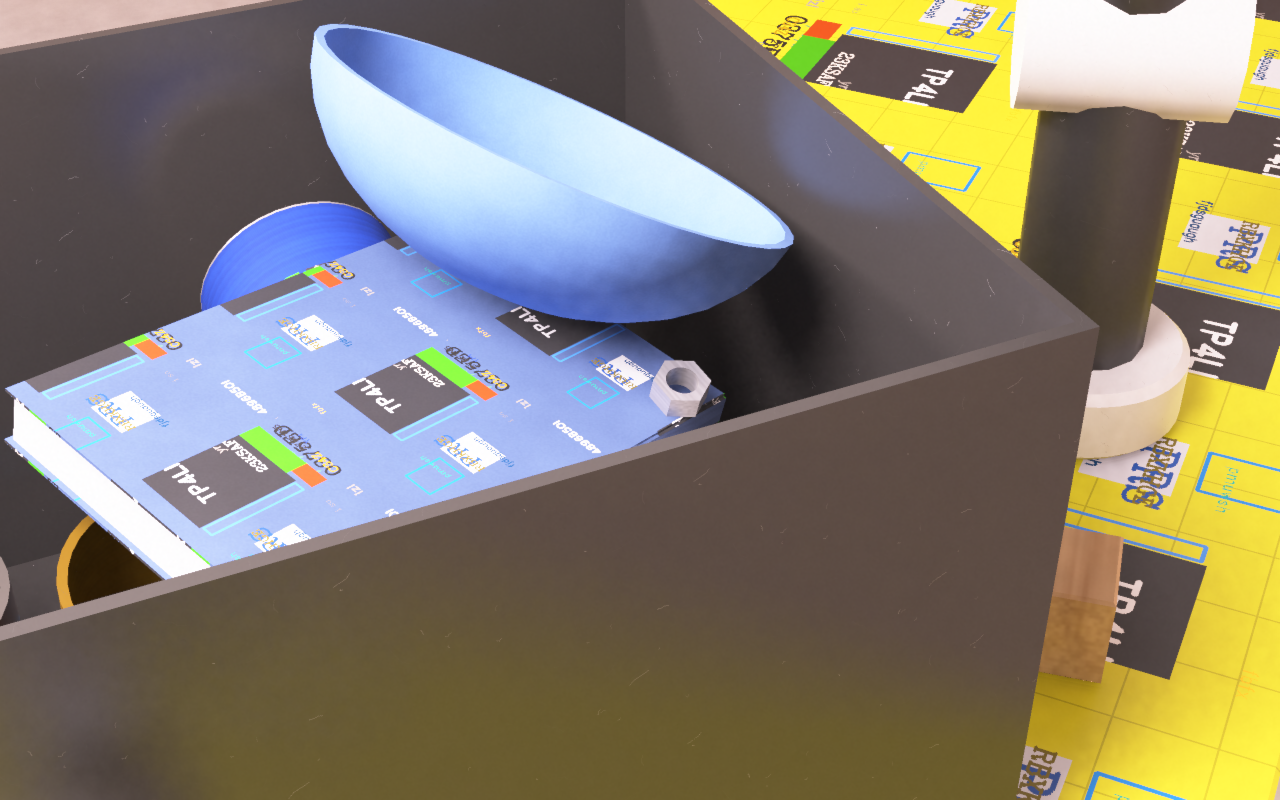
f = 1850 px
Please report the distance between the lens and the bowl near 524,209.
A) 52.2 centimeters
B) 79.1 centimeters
A

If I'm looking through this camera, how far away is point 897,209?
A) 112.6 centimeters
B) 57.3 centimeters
B

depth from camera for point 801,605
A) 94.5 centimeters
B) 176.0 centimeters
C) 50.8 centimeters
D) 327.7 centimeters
C

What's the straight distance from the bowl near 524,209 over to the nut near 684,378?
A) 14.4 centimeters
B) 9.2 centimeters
B

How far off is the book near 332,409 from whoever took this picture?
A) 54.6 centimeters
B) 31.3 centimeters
A

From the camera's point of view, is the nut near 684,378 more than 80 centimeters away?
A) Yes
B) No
B

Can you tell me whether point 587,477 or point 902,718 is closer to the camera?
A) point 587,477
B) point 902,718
A

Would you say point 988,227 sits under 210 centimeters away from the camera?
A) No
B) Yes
B

